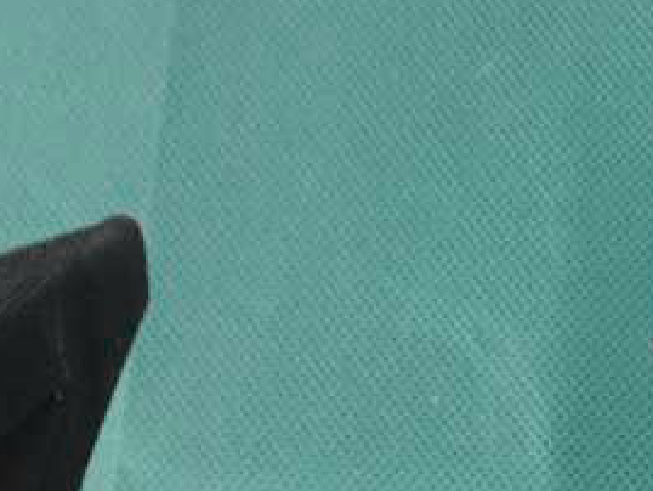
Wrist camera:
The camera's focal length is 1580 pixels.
Tell me the distance between the camera and the point at (207, 443). [centimetres] No need to be exact. Use a full sentence. Answer: The distance from the camera to the point at (207, 443) is 25 cm.
Depth of the point at (64, 465) from the viewer in centimetres? No need to be exact. Use a full sentence. Answer: From where the picture was taken, the point at (64, 465) is about 14 cm away.
Can you tell how far the point at (576, 285) is from the camera in centimetres? No need to be exact. Use a full sentence. Answer: In camera coordinates, the point at (576, 285) has a depth of 25 cm.
